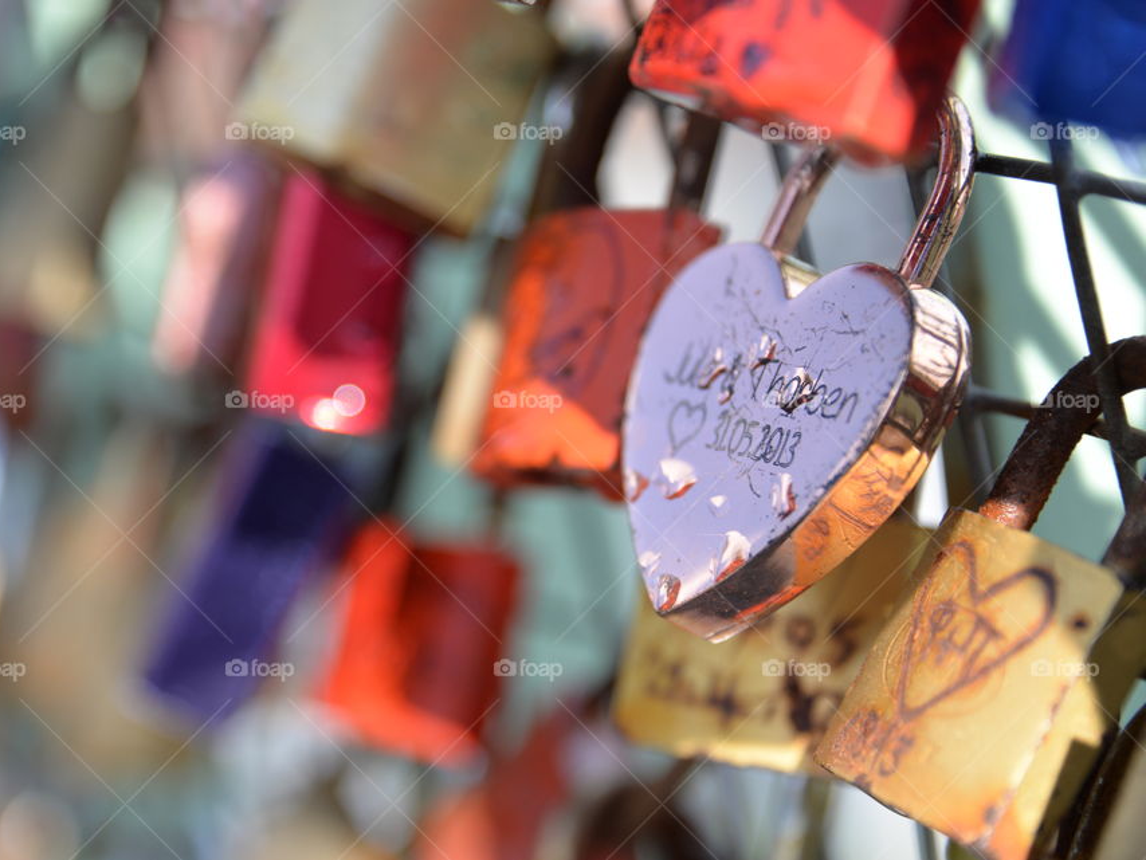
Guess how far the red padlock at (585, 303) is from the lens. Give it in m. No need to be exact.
0.22 m

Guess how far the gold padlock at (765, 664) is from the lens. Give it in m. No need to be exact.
0.20 m

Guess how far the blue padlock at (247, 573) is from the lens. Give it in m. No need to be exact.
0.27 m

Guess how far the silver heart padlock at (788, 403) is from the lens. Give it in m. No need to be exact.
0.17 m

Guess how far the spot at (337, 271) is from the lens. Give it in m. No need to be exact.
0.26 m

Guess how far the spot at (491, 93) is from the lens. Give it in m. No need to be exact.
0.24 m

